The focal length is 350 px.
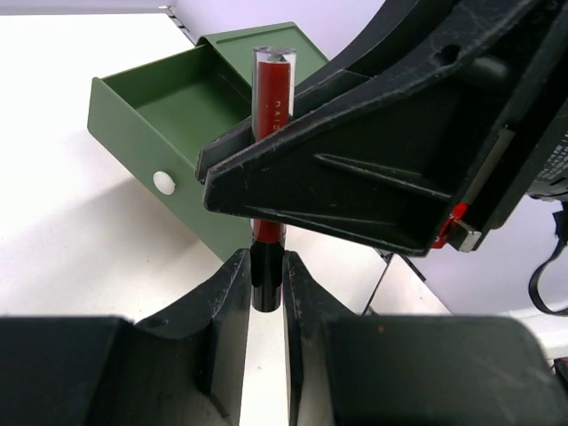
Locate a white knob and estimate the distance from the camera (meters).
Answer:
(164, 184), 0.295 meters

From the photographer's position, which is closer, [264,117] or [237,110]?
[264,117]

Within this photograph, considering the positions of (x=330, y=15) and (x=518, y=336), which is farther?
(x=330, y=15)

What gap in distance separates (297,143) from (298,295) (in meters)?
0.044

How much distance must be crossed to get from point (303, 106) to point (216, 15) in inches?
28.92

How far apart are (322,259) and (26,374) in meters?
0.597

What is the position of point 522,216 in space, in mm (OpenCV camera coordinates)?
(424, -4, 602)

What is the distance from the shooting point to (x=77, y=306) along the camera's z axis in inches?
14.09

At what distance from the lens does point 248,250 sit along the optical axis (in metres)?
0.140

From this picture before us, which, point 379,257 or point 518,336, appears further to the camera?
point 379,257

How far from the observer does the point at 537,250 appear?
0.613 metres

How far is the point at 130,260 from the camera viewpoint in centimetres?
41.5

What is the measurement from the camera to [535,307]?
2.140 ft

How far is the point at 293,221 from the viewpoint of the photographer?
115 millimetres

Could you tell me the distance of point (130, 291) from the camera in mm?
397

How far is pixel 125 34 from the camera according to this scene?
2.006 feet

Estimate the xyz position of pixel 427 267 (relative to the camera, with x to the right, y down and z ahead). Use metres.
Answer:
(0.317, 0.106, 0.746)

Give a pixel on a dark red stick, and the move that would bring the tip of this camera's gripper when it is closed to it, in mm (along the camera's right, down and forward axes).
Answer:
(268,106), offset (2, -51, -43)

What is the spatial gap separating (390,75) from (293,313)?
73 millimetres
